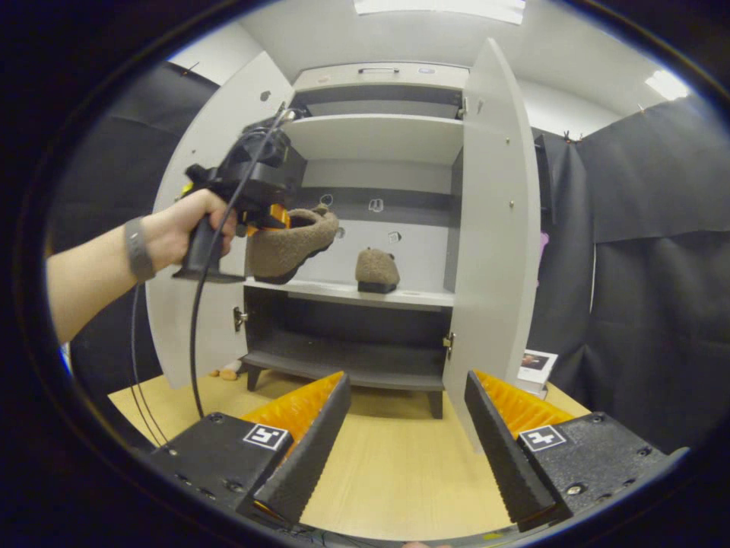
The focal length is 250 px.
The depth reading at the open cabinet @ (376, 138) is 56.4 centimeters.
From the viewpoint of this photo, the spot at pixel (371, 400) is 51.4 centimeters away.
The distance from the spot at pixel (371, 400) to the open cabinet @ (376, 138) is 76.0 centimeters.
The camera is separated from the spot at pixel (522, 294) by 18.0 centimeters.
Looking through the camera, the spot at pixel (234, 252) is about 46.7 centimeters away.
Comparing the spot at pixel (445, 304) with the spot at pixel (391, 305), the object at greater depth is the spot at pixel (391, 305).
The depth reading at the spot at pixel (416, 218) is 70.3 centimeters.
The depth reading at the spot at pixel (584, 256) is 76.5 centimeters.
